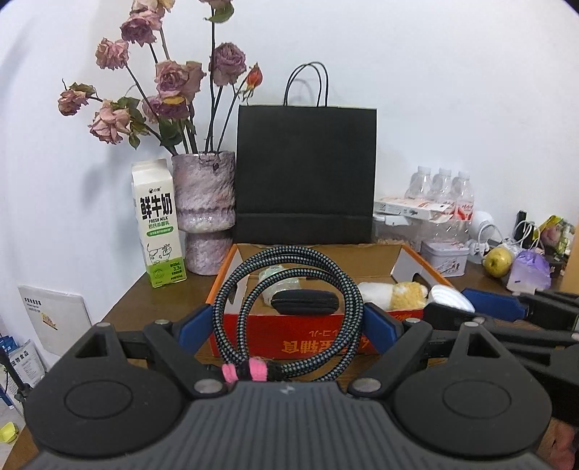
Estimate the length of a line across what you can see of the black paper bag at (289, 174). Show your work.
Actual size ≈ 24.9 cm
Opposite edges: (236, 174), (374, 176)
Size in the image = √((374 - 236)² + (176 - 174)²) = 138 px
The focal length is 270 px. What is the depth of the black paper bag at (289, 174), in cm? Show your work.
Distance from the camera = focal length × actual size / size in the image = 270 × 24.9 / 138 = 48.7 cm
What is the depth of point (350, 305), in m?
0.141
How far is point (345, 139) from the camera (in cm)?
44.6
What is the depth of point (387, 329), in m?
0.109
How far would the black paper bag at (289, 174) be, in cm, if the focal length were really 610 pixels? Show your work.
Distance from the camera = focal length × actual size / size in the image = 610 × 24.9 / 138 = 110.1 cm
